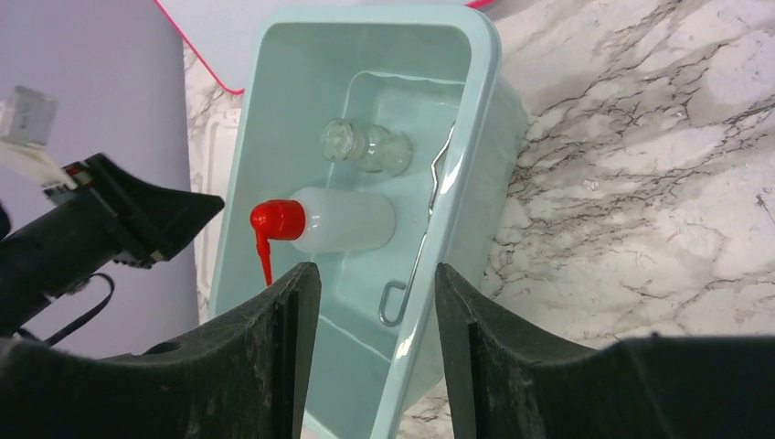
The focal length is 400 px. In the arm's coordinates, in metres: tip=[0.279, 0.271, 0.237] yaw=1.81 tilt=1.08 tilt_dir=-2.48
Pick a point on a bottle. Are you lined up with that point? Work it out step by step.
Bottle: at (329, 219)
Going straight down, the gripper lands at: (549, 257)
Offset right in the picture: about -0.153 m
Offset up in the picture: about 0.033 m
Picture right, in the arm's axes = (cos(yaw), sin(yaw)) = (cos(1.81), sin(1.81)) = (-0.237, 0.972)
Picture up, in the arm's axes = (-sin(yaw), cos(yaw)) = (-0.972, -0.237)
Move = offset right * picture right + offset up * picture up = -0.153 * (-0.237, 0.972) + 0.033 * (-0.972, -0.237) = (0.004, -0.157) m
Target = tip + move = (0.279, 0.271) + (0.004, -0.157) = (0.283, 0.114) m
Distance to move = sqrt(0.004^2 + (-0.157)^2) = 0.157 m
Lined up (within 0.02 m)? 0.157 >= 0.02, so no
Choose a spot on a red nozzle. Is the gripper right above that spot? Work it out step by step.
Red nozzle: at (278, 219)
Going straight down, the gripper lands at: (549, 257)
Offset right in the picture: about -0.162 m
Offset up in the picture: about 0.032 m
Picture right, in the arm's axes = (cos(yaw), sin(yaw)) = (cos(1.81), sin(1.81)) = (-0.237, 0.972)
Picture up, in the arm's axes = (-sin(yaw), cos(yaw)) = (-0.972, -0.237)
Move = offset right * picture right + offset up * picture up = -0.162 * (-0.237, 0.972) + 0.032 * (-0.972, -0.237) = (0.007, -0.165) m
Target = tip + move = (0.279, 0.271) + (0.007, -0.165) = (0.286, 0.106) m
Distance to move = sqrt(0.007^2 + (-0.165)^2) = 0.165 m
Lined up (within 0.02 m)? 0.165 >= 0.02, so no
